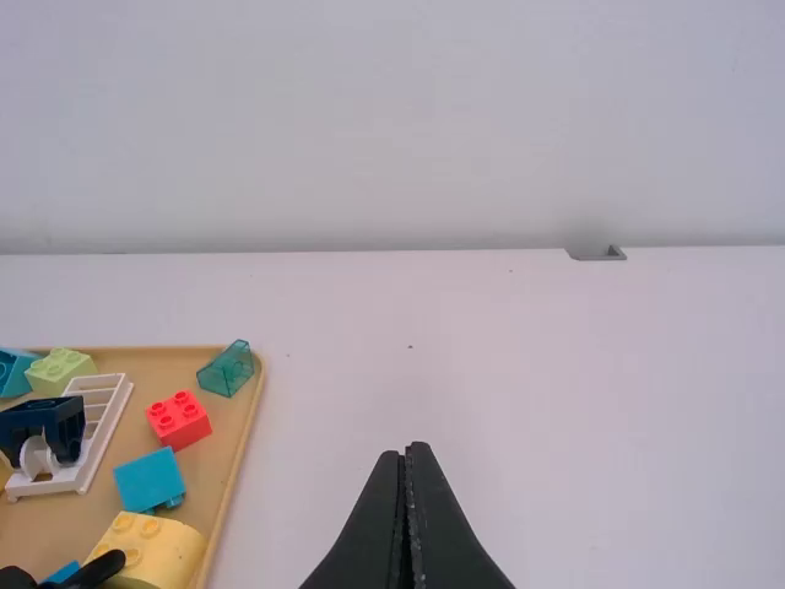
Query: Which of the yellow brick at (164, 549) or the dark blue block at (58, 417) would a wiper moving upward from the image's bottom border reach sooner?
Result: the yellow brick
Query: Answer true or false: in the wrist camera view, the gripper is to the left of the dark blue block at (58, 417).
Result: false
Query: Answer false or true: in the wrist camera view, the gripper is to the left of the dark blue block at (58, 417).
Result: false
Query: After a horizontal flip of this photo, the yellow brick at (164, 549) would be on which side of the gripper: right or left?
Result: right
